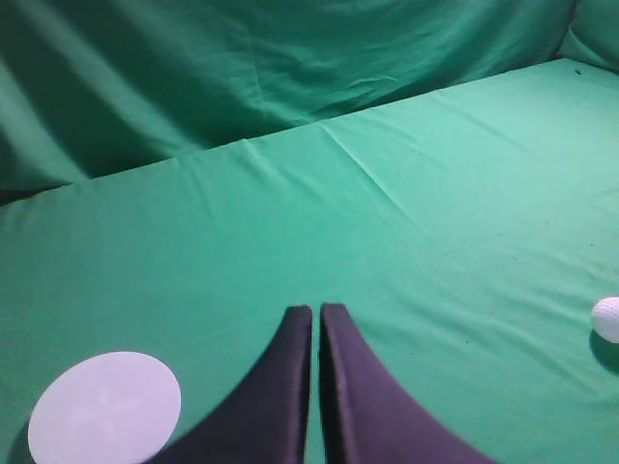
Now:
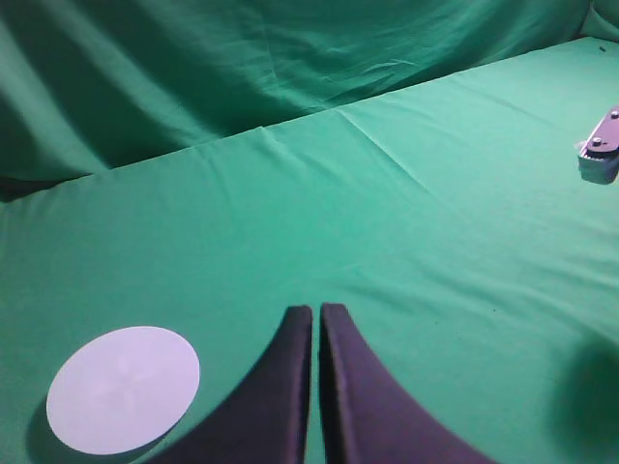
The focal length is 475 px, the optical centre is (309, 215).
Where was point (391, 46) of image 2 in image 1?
[375, 62]
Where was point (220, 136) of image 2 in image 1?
[203, 148]
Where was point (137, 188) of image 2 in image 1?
[118, 200]
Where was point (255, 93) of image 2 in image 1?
[239, 105]
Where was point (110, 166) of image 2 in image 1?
[91, 176]
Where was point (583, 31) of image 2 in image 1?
[560, 52]
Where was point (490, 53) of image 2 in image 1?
[470, 71]
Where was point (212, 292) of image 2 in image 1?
[193, 316]
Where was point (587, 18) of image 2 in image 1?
[564, 40]
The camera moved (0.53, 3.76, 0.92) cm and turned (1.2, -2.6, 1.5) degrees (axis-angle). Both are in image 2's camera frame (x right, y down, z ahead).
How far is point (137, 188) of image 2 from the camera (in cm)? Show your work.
In image 1: (118, 200)
Lens distortion: small
Without the rotation = (118, 200) rotated by (-1.2, 2.6, -1.5) degrees = (142, 215)
Disparity in y = 215 − 188 = 27 px
Pixels from centre = 215 − 215 = 0 px
Depth = (focal length × move down − pixels from centre × move ahead) / disparity = (475 × 3.76 − 0 × 0.92) / 27 = (1786 − 0) / 27 = 1786 / 27 = 66.1 cm
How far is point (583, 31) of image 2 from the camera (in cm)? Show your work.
In image 1: (560, 52)
Lens distortion: small
Without the rotation = (560, 52) rotated by (-1.2, 2.6, -1.5) degrees = (582, 52)
Disparity in y = 52 − 31 = 21 px
Pixels from centre = 52 − 215 = -163 px
Depth = (focal length × move down − pixels from centre × move ahead) / disparity = (475 × 3.76 − (-163) × 0.92) / 21 = (1786 − (-149.96)) / 21 = 1935.96 / 21 = 92.2 cm
